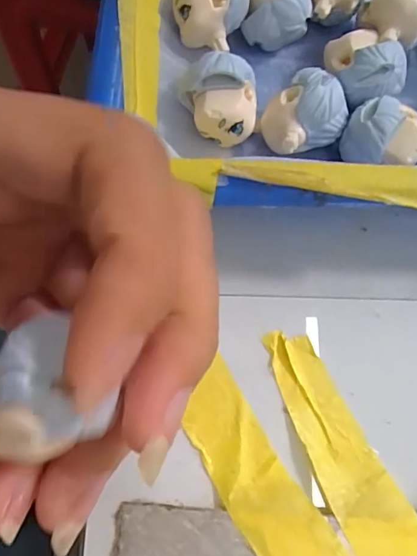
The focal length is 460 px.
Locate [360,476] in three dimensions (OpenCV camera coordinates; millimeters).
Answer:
(44, 56, 134)

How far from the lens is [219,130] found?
14.0 centimetres

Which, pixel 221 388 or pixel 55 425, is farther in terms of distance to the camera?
pixel 221 388

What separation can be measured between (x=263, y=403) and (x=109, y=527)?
0.054m

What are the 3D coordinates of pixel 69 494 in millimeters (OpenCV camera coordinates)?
(-26, 40, 89)

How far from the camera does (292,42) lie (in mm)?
156

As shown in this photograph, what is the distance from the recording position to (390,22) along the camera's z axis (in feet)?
0.466

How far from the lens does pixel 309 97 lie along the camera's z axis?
13.3cm

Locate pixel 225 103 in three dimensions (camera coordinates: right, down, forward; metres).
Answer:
(0.005, -0.053, 0.135)

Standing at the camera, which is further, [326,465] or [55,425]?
[326,465]

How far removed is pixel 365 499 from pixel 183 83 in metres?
0.132

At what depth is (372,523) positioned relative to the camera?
12.8cm

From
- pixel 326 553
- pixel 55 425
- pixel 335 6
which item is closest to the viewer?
pixel 55 425

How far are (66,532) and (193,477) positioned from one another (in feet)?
0.171

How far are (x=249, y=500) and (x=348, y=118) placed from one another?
0.383 ft

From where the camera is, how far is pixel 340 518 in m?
0.129

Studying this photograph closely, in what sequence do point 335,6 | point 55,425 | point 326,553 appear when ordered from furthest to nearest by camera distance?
point 335,6 > point 326,553 > point 55,425

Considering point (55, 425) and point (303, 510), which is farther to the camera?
point (303, 510)

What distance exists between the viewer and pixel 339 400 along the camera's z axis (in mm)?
141

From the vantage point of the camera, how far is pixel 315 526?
128 millimetres

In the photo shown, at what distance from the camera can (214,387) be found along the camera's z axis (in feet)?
0.455

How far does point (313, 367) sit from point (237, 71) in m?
0.093
